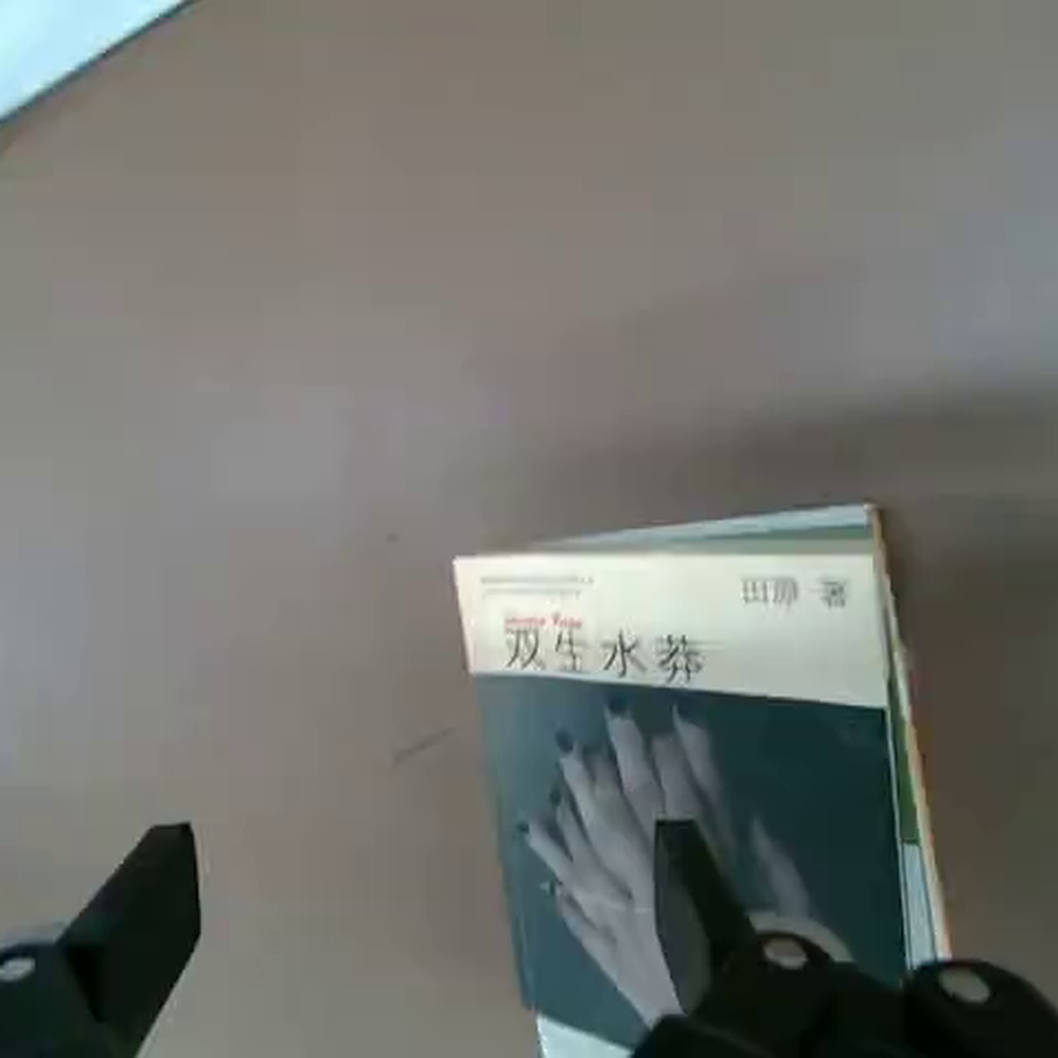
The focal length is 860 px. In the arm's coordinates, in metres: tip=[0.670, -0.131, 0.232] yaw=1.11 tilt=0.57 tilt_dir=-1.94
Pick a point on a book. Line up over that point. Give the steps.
Book: at (708, 671)
Going straight down, the gripper lands at: (715, 621)
Gap right in the picture ~ -0.002 m
Gap up in the picture ~ -0.019 m
Picture right, in the arm's axes = (cos(yaw), sin(yaw)) = (cos(1.11), sin(1.11)) = (0.445, 0.896)
Picture up, in the arm's axes = (-sin(yaw), cos(yaw)) = (-0.896, 0.445)
Move = gap right * picture right + gap up * picture up = -0.002 * (0.445, 0.896) + (-0.019) * (-0.896, 0.445) = (0.016, -0.010) m
New position = tip + move = (0.670, -0.131) + (0.016, -0.010) = (0.686, -0.141) m
Length of the move = sqrt(0.016**2 + (-0.010)**2) = 0.019 m
Lined up already (within 0.02 m)? 0.019 < 0.02, so yes
